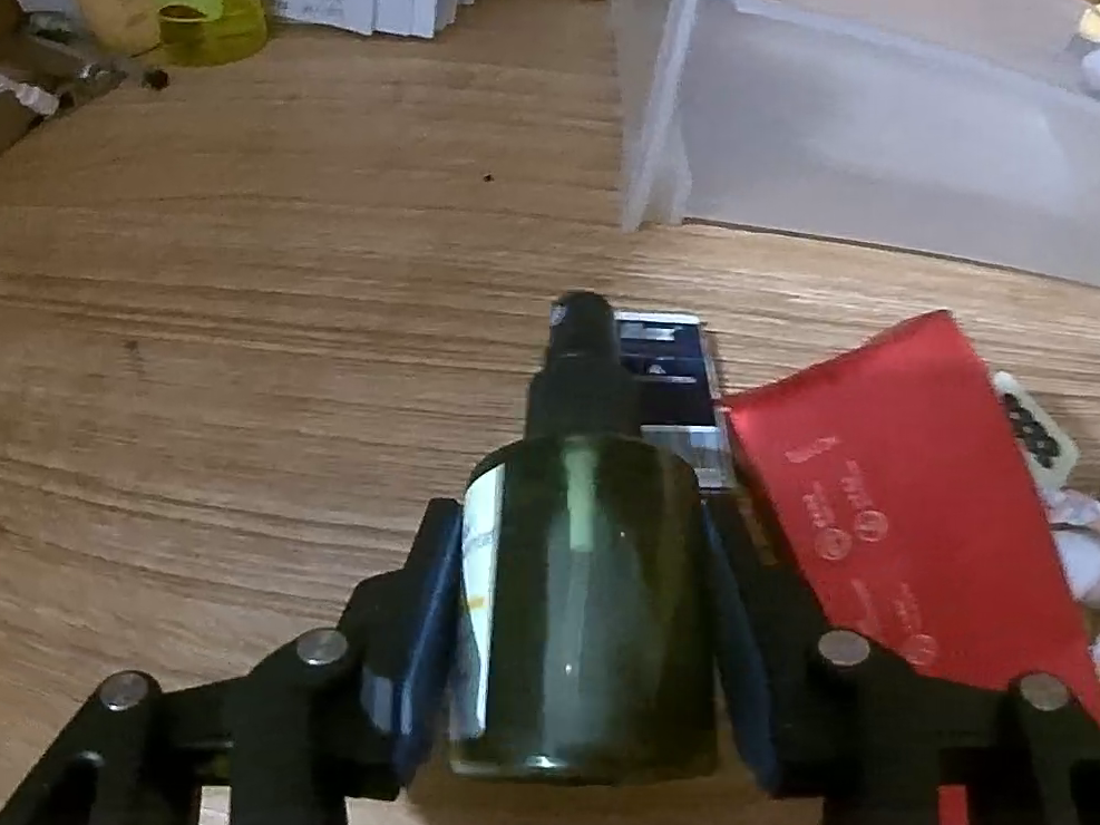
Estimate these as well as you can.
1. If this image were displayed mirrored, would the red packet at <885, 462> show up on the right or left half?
left
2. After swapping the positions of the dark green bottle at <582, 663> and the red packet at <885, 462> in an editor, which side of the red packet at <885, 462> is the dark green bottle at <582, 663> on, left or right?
right
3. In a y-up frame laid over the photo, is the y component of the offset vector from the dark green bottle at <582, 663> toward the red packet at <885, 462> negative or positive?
positive
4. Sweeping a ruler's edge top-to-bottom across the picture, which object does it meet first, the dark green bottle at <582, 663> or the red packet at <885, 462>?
the red packet
